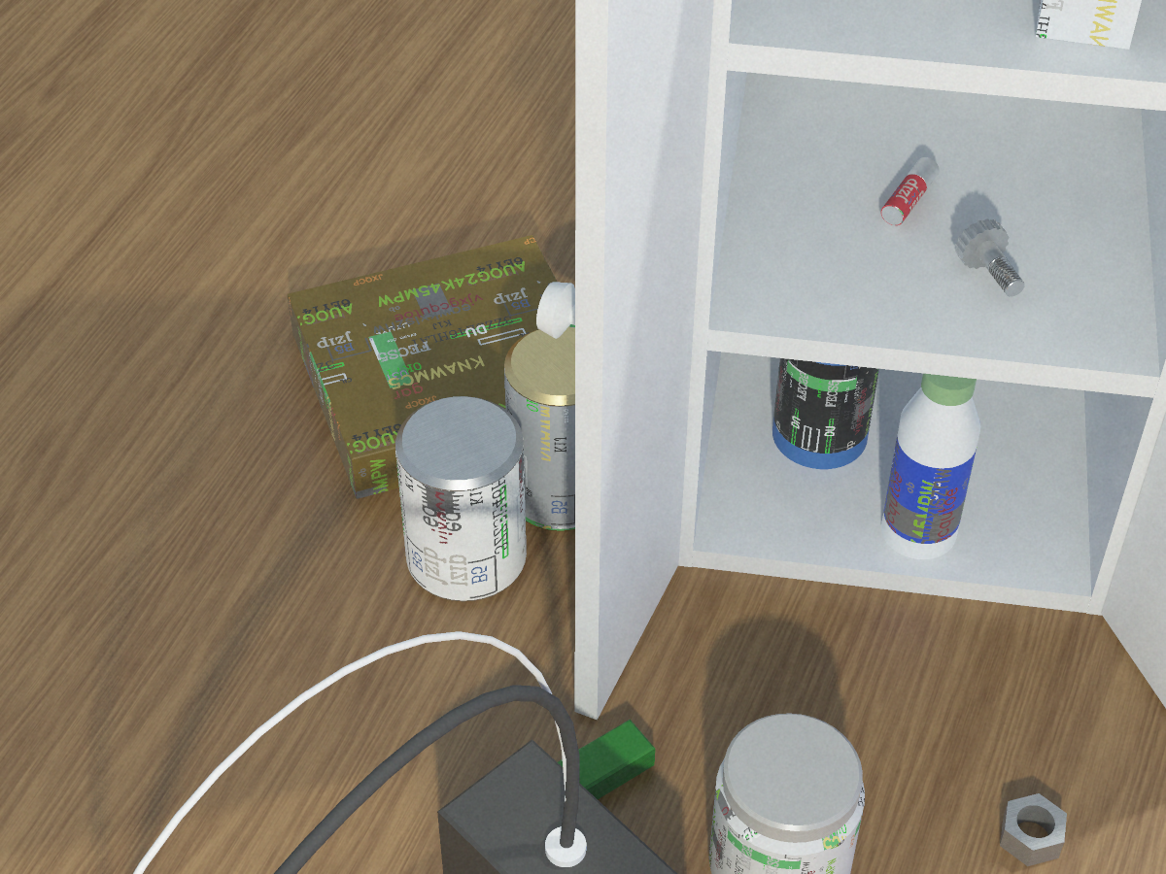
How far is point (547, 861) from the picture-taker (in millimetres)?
978

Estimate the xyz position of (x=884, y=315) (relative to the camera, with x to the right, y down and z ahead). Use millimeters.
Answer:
(164, -66, 1074)

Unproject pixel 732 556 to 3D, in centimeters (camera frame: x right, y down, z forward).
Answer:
(9.1, 7.3, 120.3)

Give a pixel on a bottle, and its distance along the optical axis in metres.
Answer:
(931, 467), 1.139 metres

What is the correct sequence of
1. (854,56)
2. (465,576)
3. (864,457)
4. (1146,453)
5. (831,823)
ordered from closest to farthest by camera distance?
(854,56) < (831,823) < (1146,453) < (465,576) < (864,457)

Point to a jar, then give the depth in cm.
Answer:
(787, 799), 99.1 cm

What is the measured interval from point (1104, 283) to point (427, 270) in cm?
46.7

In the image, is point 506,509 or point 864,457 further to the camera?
point 864,457

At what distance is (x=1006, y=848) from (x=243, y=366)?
23.32 inches

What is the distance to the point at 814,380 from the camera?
119.3 centimetres

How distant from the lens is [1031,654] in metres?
1.171

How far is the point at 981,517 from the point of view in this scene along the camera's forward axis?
1223mm

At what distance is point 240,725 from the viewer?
1134mm

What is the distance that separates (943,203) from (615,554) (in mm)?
287

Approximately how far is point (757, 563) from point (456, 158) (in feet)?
1.467

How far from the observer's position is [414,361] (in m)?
1.281

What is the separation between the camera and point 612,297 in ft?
2.962

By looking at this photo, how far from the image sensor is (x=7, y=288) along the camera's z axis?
138.3 centimetres

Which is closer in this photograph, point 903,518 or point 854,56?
point 854,56
